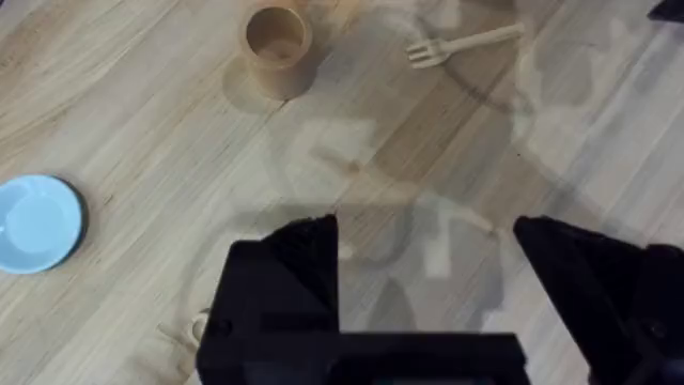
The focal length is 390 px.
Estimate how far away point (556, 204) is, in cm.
34.0
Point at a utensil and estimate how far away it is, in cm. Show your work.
Location: (431, 51)
Edges: (410, 59), (517, 23)
Size in the image = √((517 − 410)² + (59 − 23)²) = 113 px
True size ≈ 10.8 cm
Distance from the camera = focal length × true size / size in the image = 390 × 10.8 / 113 = 37.3 cm
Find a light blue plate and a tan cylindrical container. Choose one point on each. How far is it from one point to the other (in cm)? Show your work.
Light blue plate: pixel (41, 213), depth ≈ 31.7 cm
Tan cylindrical container: pixel (276, 39), depth ≈ 32.8 cm
Offset in the image plane ≈ 24.0 cm
Depth offset = 32.8 − 31.7 = 1.1 cm
Total distance = √(offset in the image plane² + depth offset²) = √(24.0² + 1.1²) = 24.0 cm
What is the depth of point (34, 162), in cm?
32.8
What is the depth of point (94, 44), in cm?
34.8
